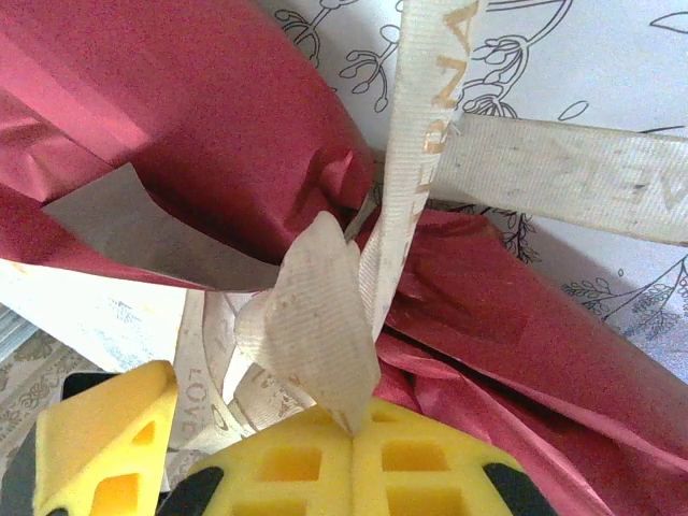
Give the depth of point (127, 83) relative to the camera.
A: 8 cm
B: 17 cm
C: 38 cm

A

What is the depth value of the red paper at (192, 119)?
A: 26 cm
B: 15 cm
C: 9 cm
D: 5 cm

C

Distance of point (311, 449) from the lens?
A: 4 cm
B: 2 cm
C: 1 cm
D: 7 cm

D

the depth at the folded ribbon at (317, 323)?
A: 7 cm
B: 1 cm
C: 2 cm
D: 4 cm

A

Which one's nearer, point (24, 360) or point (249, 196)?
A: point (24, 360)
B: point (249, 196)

B

